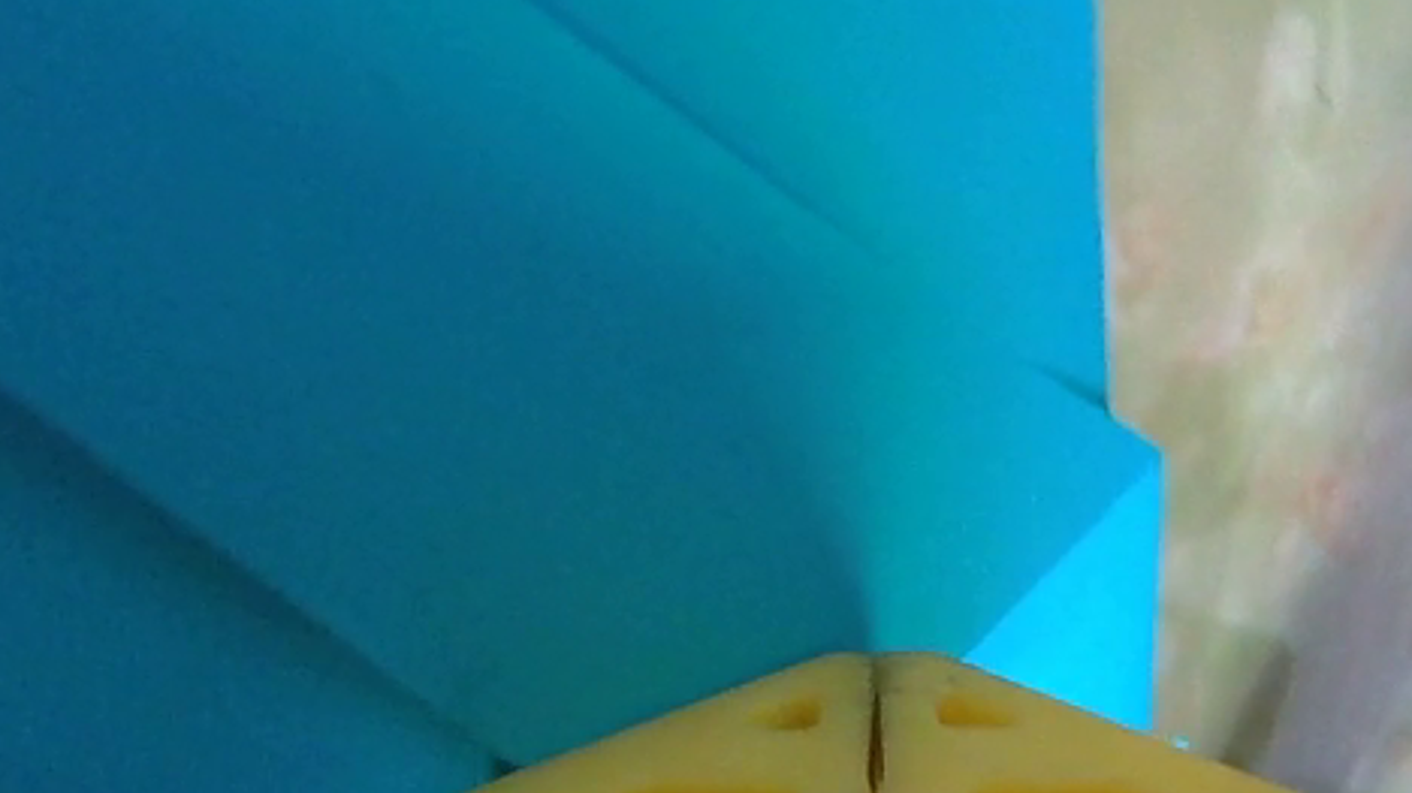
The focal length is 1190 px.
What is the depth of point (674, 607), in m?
0.08
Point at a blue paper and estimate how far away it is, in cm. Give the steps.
Location: (282, 206)
Edge pixels: (183, 521), (548, 15)
Size in pixels = √((548 - 183)² + (521 - 15)²) = 624 px
Physical size ≈ 3.0 cm
Depth = focal length · physical size / size in pixels = 1190 · 3.0 / 624 = 5.7 cm
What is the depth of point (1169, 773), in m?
0.07
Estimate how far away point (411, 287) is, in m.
0.06
